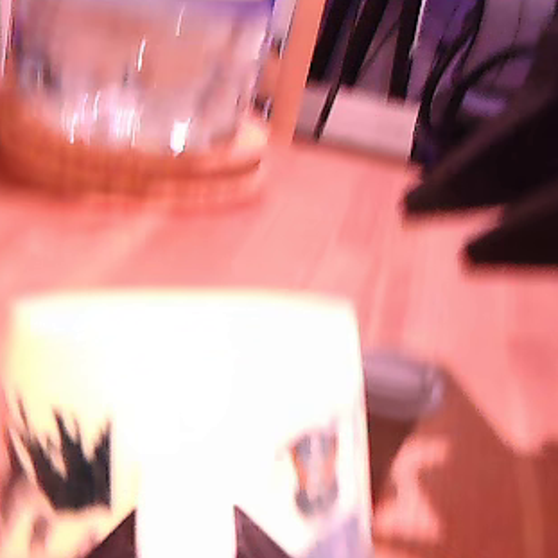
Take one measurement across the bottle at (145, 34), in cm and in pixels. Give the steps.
Physical span ≈ 14.8 cm
Opposite edges: (13, 34), (266, 34)
Span in pixels = 266 - 13 = 253 px
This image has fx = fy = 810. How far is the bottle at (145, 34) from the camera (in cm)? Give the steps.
Distance from the camera = focal length × physical span / span in pixels = 810 × 14.8 / 253 = 47.4 cm
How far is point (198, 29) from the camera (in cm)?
44.7
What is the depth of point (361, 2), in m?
2.860
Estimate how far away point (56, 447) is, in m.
0.148
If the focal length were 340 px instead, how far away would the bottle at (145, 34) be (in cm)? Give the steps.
Distance from the camera = focal length × physical span / span in pixels = 340 × 14.8 / 253 = 19.9 cm
